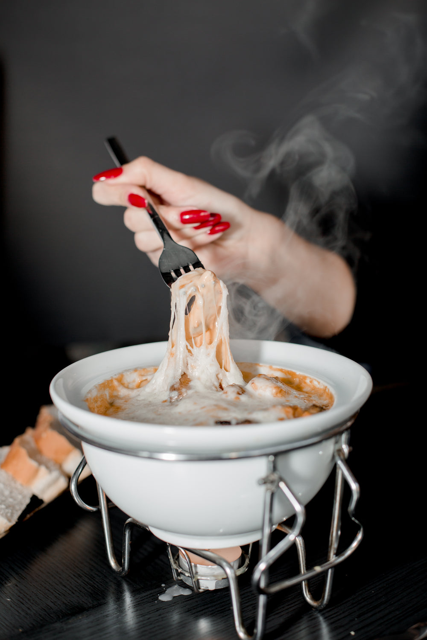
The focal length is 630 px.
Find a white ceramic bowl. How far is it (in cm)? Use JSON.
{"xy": [219, 450], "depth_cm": 31.4}
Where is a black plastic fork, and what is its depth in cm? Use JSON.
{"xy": [171, 249], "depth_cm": 50.0}
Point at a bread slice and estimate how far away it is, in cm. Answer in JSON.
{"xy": [57, 441], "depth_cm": 49.4}
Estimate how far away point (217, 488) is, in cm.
32.7
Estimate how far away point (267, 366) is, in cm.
45.4
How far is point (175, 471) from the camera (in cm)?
32.5
